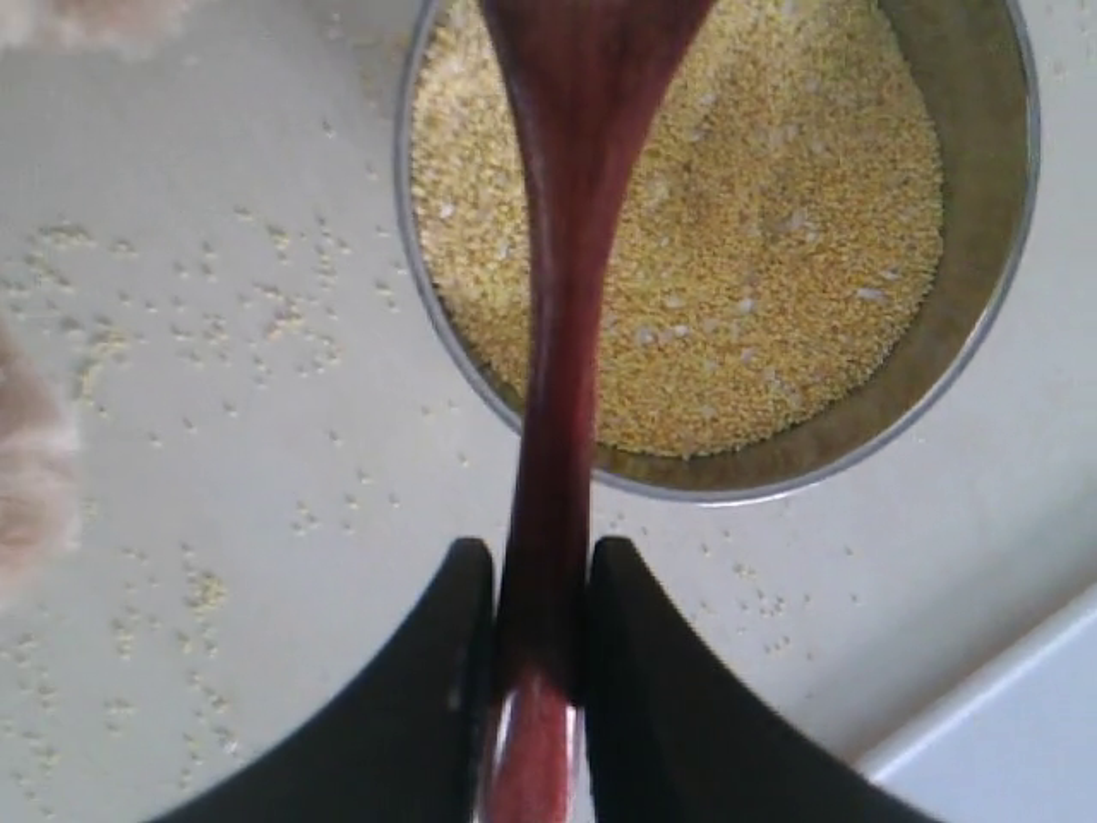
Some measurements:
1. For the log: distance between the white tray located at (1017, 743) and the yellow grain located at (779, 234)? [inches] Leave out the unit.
8.4
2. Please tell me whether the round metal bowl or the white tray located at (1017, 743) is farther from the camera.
white tray
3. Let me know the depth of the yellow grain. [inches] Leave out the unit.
8.1
